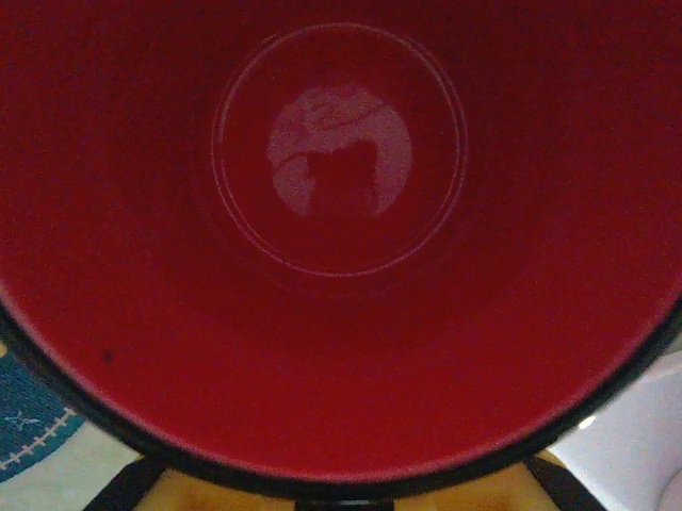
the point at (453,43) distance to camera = 104 mm
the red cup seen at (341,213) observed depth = 132 mm
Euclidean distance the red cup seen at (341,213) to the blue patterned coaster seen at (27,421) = 131 mm
